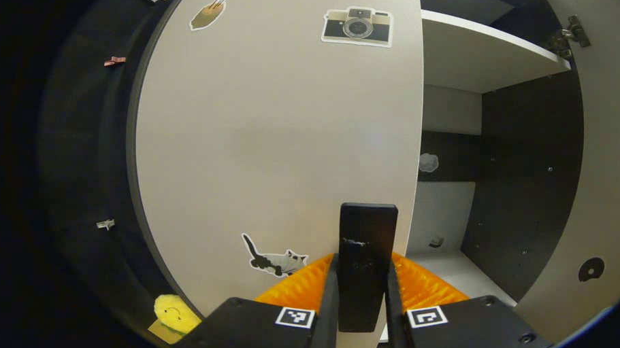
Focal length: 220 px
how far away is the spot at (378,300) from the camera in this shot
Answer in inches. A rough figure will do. 5 inches
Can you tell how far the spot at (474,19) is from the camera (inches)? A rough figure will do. 9 inches
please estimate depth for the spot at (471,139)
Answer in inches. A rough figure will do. 15 inches
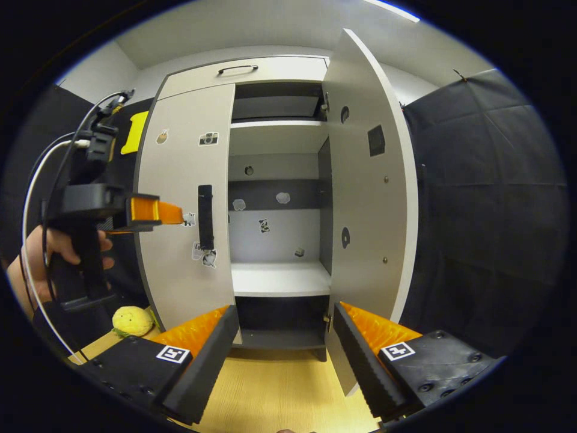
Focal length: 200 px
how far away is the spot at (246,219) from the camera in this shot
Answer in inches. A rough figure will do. 26 inches
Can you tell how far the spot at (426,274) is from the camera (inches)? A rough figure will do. 31 inches
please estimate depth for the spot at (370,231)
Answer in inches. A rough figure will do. 9 inches
